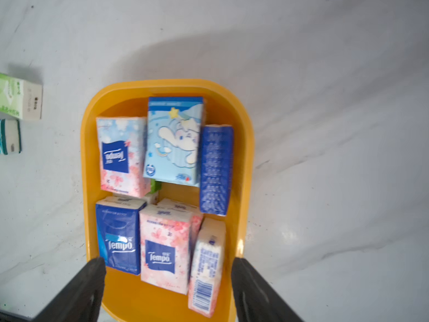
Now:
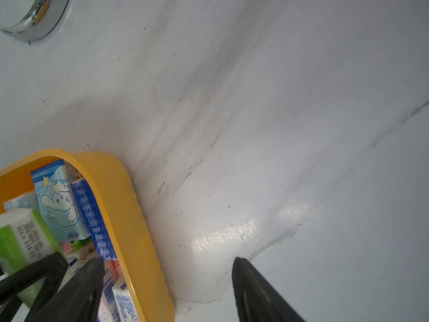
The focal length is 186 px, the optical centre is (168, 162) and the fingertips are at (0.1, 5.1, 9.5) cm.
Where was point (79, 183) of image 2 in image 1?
[218, 129]
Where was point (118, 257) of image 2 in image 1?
[229, 214]
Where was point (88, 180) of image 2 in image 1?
[244, 131]
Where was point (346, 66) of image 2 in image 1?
out of view
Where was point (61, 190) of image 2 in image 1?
[191, 128]
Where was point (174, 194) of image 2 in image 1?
[274, 175]
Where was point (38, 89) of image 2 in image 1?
[160, 13]
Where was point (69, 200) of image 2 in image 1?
[195, 142]
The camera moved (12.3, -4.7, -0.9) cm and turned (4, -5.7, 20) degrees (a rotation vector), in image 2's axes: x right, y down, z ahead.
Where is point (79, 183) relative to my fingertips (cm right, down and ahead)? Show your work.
Match in image 1: (218, 129)
Lens distortion: small
Corrected for the turn = (218, 129) rotated by (-4, 5.7, -20) degrees = (225, 123)
Shift in x = 225 - 79 = 146 px
Pixels from centre = 225 - 168 = 57 px
Depth = (focal length * move right - pixels from centre * move ahead) / shift = (186 * 12.3 - 57 * (-0.9)) / 146 = (2287.8 - (-51.3)) / 146 = 2339.1 / 146 = 16.0 cm
Right of the camera = (x - centre x) * depth / focal length = (79 - 168) * 16.0 / 186 = -7.7 cm
Down from the camera = (y - centre y) * depth / focal length = (183 - 162) * 16.0 / 186 = 1.8 cm
From the fingertips = (right, down, depth) - fingertips = (-7.7, 1.8, 16.0) - (0.1, 5.1, 9.5) = (-7.8, -3.3, 6.5) cm
Is that point where the fingertips would close? no
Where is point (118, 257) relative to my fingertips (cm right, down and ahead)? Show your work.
Match in image 1: (229, 214)
Lens distortion: small
Corrected for the turn = (229, 214) rotated by (-4, 5.7, -20) degrees = (269, 202)
Shift in x = 269 - 118 = 151 px
Pixels from centre = 269 - 168 = 101 px
Depth = (focal length * move right - pixels from centre * move ahead) / shift = (186 * 12.3 - 101 * (-0.9)) / 151 = (2287.8 - (-90.9)) / 151 = 2378.7 / 151 = 15.8 cm
Right of the camera: about -4.2 cm
Down from the camera: about 7.5 cm
From the fingertips = (right, down, depth) - fingertips = (-4.2, 7.5, 15.8) - (0.1, 5.1, 9.5) = (-4.3, 2.4, 6.3) cm
Is that point where the fingertips would close? no
